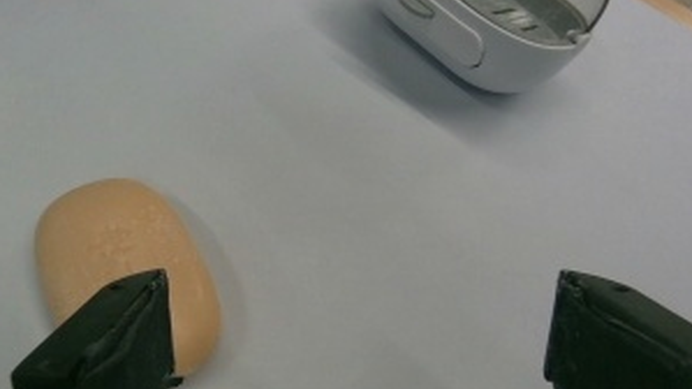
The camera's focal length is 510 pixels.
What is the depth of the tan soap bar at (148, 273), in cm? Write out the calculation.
True size ≈ 7.7 cm
Endpoints: (37, 226), (218, 303)
Size in pixels = √((218 − 37)² + (303 − 226)²) = 197 px
Depth = focal length × true size ÷ size in pixels = 510 × 7.7 ÷ 197 = 19.9 cm
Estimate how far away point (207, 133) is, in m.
0.25
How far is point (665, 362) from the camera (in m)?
0.07
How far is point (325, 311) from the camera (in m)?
0.21
